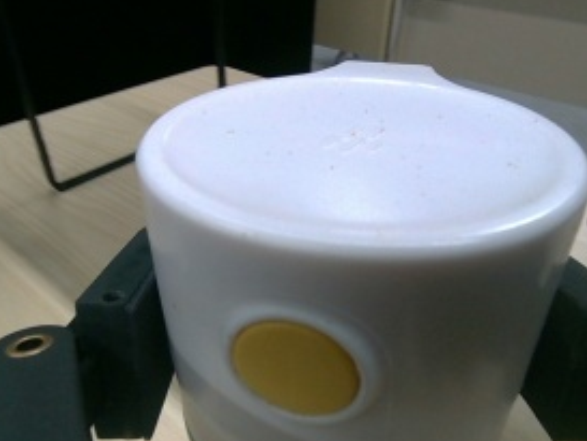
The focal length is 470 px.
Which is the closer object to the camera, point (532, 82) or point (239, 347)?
point (239, 347)

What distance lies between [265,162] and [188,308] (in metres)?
0.022

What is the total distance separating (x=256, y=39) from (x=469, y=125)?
1.311 meters

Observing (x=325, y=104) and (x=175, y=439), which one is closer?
(x=325, y=104)

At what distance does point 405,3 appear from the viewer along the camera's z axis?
157.2cm

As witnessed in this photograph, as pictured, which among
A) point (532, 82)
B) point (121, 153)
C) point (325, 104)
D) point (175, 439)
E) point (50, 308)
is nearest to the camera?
point (325, 104)

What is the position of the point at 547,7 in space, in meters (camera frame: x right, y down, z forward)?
(0.722, -0.607, 1.324)

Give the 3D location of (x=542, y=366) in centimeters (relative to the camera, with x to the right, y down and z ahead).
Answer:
(4.1, 2.4, 7.8)

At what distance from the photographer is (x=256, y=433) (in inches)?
2.62

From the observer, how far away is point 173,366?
85 millimetres

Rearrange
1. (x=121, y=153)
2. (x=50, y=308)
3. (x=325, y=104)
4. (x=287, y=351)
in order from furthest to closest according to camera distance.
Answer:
(x=121, y=153)
(x=50, y=308)
(x=325, y=104)
(x=287, y=351)

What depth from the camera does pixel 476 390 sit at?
62 mm

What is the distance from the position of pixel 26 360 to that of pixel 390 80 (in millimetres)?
72

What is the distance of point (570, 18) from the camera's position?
51.14 inches

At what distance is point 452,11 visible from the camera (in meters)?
1.491

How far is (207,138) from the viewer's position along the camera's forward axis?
0.066 meters

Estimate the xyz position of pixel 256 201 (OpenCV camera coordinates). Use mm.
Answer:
(-4, -2, 53)

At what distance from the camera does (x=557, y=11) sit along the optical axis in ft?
4.301

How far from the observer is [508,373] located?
0.214ft

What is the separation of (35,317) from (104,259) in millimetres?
60

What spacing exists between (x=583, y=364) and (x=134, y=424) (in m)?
0.069

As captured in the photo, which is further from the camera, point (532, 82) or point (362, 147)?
point (532, 82)

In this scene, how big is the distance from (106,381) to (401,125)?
0.060m
